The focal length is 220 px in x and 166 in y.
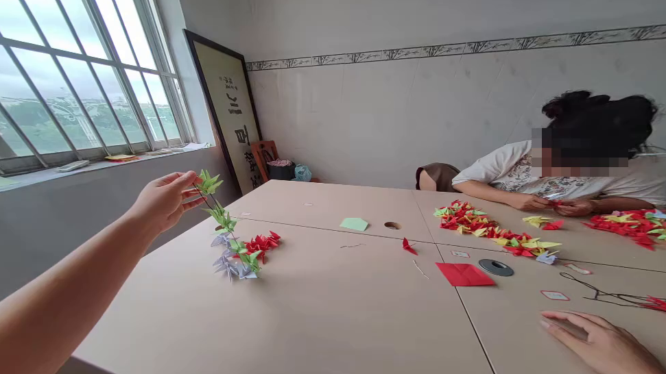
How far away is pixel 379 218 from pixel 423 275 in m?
0.31

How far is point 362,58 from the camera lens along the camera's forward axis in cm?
187.3

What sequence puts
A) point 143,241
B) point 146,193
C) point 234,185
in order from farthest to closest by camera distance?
1. point 234,185
2. point 146,193
3. point 143,241

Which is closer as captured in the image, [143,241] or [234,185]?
[143,241]

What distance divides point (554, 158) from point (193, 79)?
6.396 feet

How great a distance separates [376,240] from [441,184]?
2.534ft

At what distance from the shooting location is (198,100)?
148.0 centimetres

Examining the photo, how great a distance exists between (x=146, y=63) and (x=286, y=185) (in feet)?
4.27

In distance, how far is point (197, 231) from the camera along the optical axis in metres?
0.60

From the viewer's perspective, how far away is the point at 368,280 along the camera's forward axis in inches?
17.66

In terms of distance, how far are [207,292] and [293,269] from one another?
0.19 metres

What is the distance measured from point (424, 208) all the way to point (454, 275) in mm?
446

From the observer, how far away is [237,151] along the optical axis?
1.83 meters

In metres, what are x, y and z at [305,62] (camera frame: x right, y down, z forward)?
(-0.242, -1.295, 1.880)

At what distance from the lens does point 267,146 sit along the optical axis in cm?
223.6

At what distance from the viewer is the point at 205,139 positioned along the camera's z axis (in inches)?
66.04

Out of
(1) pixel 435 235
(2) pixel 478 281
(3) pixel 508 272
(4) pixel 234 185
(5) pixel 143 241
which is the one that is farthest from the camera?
(4) pixel 234 185

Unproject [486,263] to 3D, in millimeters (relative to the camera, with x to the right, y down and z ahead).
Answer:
(370, 250, 568)

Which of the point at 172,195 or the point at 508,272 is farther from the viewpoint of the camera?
the point at 508,272

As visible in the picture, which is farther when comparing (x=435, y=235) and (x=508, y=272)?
(x=435, y=235)

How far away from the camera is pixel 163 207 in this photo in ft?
0.82

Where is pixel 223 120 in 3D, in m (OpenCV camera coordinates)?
(-0.840, -0.668, 1.629)

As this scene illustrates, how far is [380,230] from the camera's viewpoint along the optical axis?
692mm
